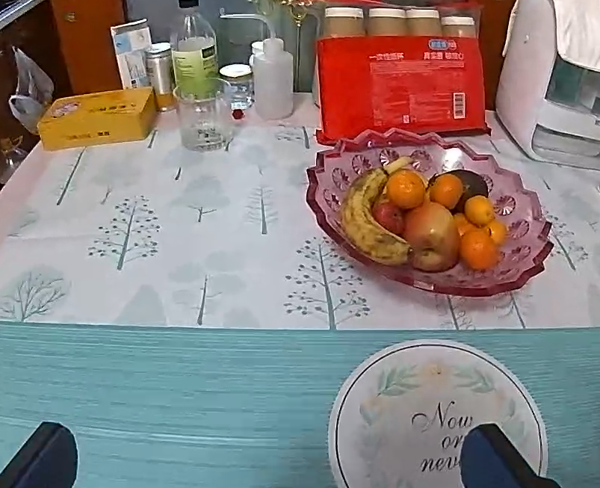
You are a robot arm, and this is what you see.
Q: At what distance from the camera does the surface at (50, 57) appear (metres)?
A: 1.851
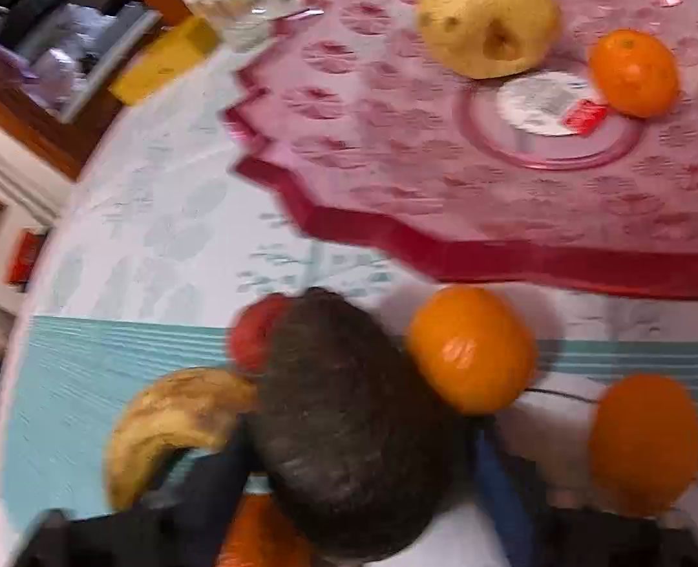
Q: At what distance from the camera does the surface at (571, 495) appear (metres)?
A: 0.098
